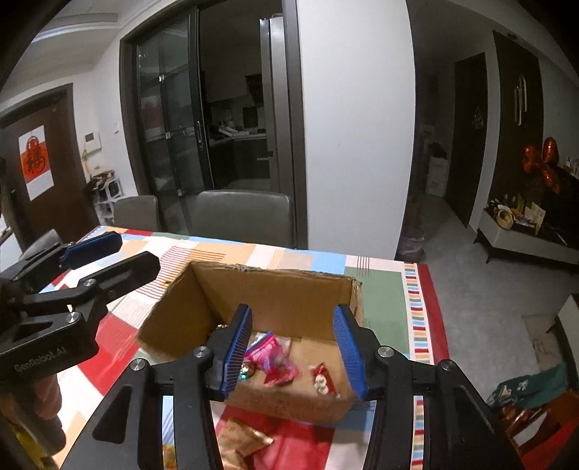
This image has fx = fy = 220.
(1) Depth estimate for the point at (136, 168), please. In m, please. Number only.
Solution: 1.559
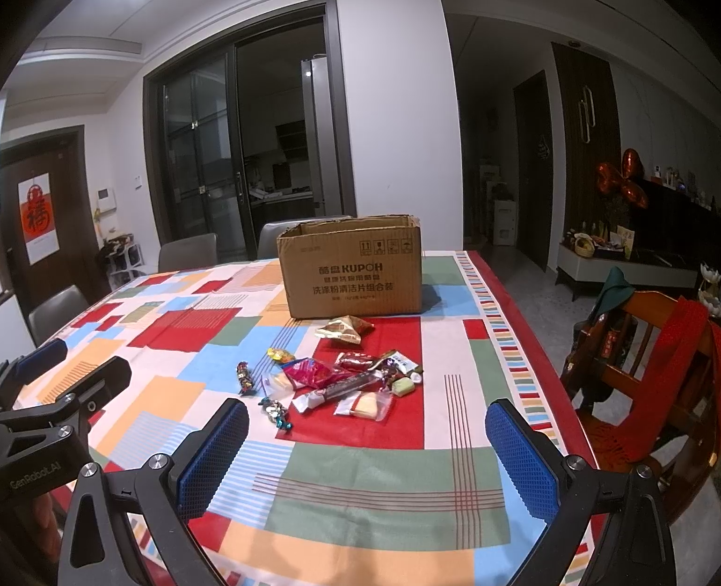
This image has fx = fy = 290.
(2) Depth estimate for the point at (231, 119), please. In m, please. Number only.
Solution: 1.505
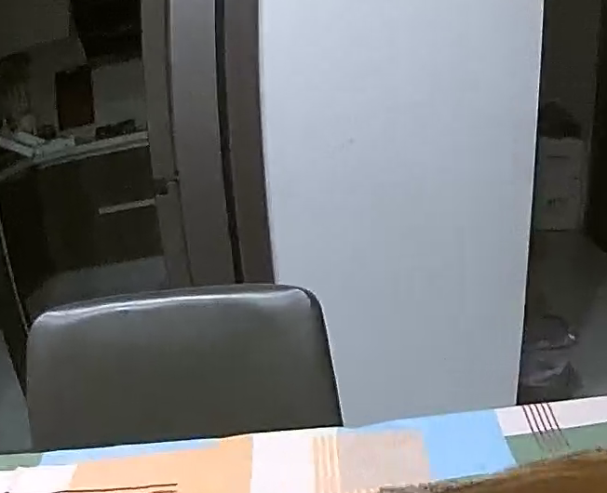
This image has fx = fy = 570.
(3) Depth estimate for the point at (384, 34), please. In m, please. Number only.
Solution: 1.139
